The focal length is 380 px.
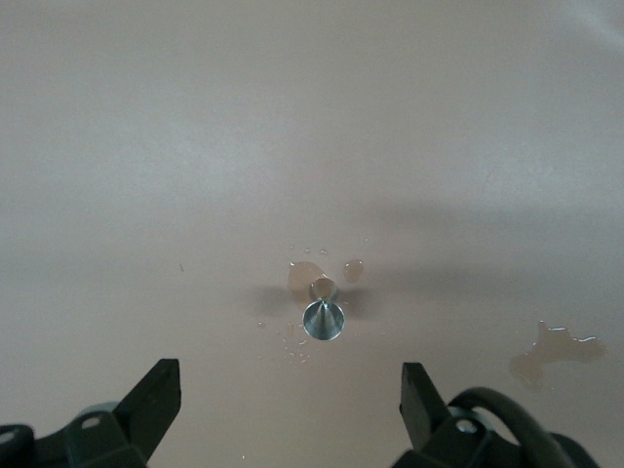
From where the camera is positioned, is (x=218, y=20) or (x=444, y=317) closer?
(x=218, y=20)

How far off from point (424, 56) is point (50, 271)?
60.6cm

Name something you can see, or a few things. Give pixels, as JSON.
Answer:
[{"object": "stemmed glass", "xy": [324, 318]}]

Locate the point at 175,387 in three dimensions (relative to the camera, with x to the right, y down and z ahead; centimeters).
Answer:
(-5.6, 6.0, 15.0)

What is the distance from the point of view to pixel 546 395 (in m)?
0.565

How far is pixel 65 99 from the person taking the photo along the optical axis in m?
0.510

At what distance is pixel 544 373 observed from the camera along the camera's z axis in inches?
22.05

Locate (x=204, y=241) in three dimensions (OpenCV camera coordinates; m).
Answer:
(-0.157, 0.004, 0.535)

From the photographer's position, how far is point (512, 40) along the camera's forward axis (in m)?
0.496

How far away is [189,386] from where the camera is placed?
22.40 inches

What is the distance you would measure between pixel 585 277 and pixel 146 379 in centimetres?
60.4

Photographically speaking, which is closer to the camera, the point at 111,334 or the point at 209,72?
the point at 209,72

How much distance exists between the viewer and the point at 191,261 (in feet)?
1.772

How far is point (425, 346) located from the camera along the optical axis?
21.87 inches

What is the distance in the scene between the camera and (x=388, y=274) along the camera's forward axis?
540 millimetres

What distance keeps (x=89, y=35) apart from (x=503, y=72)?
0.555 m

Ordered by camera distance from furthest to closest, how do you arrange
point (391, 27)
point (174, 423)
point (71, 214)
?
point (174, 423) → point (71, 214) → point (391, 27)

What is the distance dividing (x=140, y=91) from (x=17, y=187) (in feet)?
0.737
